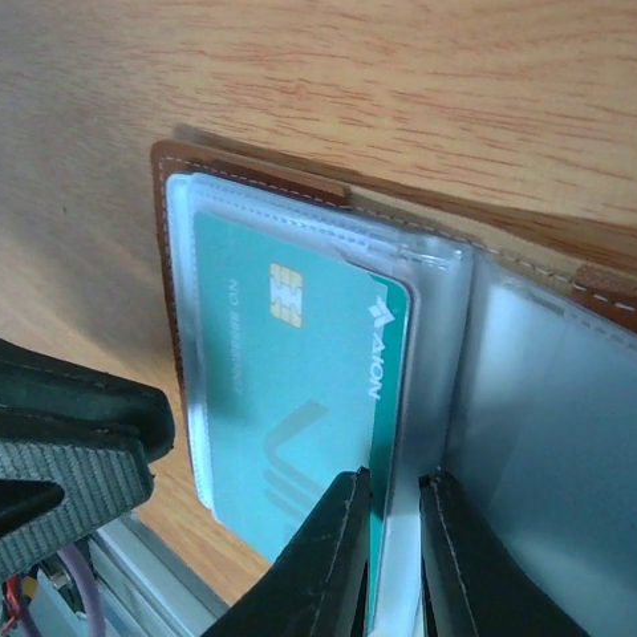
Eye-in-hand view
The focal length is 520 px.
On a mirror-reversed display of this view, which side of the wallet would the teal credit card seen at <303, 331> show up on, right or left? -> right
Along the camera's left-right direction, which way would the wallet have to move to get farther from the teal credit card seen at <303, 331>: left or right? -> right
